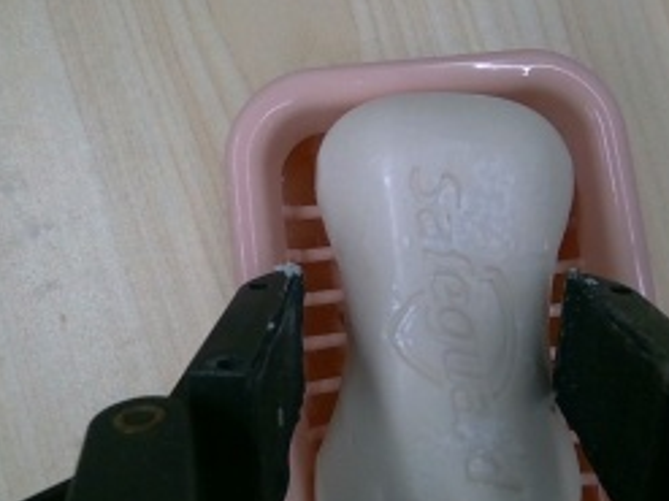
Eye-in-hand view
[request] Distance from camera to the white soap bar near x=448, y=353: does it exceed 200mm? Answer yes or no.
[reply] No.
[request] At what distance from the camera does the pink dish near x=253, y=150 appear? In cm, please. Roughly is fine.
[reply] Approximately 12cm.
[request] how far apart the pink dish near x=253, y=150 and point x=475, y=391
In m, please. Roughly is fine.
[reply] Approximately 0.06m.
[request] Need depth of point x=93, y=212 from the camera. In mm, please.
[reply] Approximately 151mm.
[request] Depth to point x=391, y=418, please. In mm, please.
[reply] Approximately 104mm.
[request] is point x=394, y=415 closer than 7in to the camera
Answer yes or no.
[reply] Yes.
